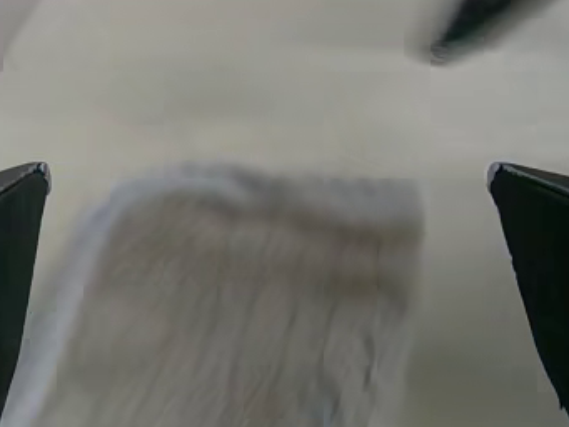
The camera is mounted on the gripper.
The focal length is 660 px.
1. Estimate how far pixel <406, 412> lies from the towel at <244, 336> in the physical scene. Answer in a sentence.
The segment joining the towel at <244, 336> and pixel <406, 412> has a length of 2.3 inches.
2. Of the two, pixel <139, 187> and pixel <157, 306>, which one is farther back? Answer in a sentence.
In this photo, of pixel <139, 187> and pixel <157, 306>, the more distant one is pixel <139, 187>.
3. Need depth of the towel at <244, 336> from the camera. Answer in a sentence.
The towel at <244, 336> lies at roughly 9.1 inches from the camera.
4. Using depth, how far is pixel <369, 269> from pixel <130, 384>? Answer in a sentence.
A string stretched from pixel <369, 269> to pixel <130, 384> would measure 3.9 inches.
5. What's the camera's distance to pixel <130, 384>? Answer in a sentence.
From the lens, pixel <130, 384> is about 8.4 inches away.
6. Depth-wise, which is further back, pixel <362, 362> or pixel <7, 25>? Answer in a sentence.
Comparing pixel <7, 25> and pixel <362, 362>, the more distant object is pixel <7, 25>.
